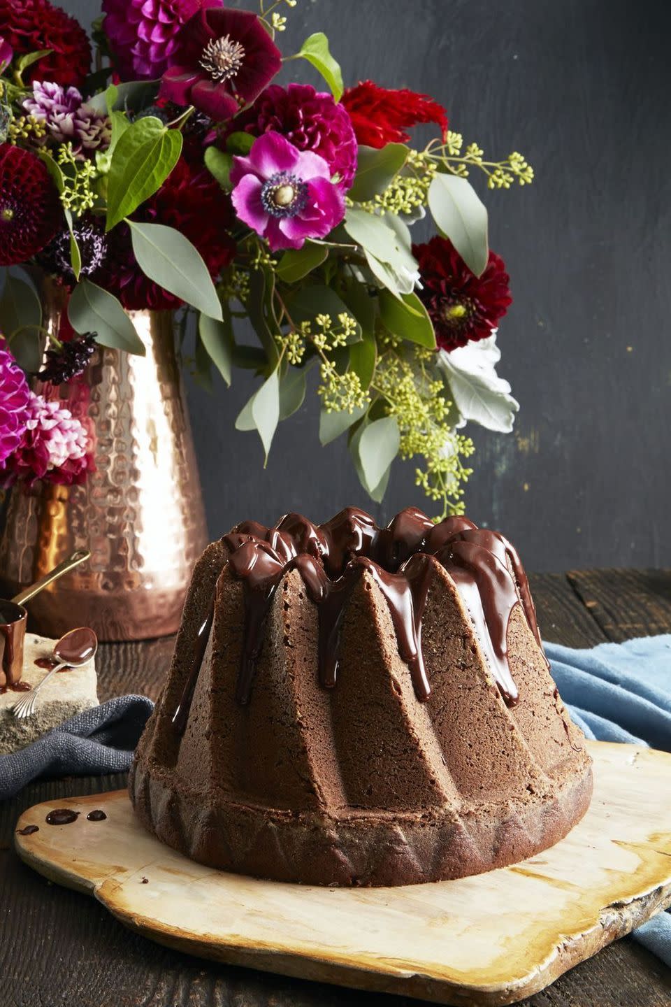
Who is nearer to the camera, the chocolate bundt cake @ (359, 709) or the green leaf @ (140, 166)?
chocolate bundt cake

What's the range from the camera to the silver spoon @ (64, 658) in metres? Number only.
1.18

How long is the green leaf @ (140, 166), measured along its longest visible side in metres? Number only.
0.08

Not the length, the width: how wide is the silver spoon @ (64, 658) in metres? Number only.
0.02

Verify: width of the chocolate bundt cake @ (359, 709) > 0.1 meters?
yes

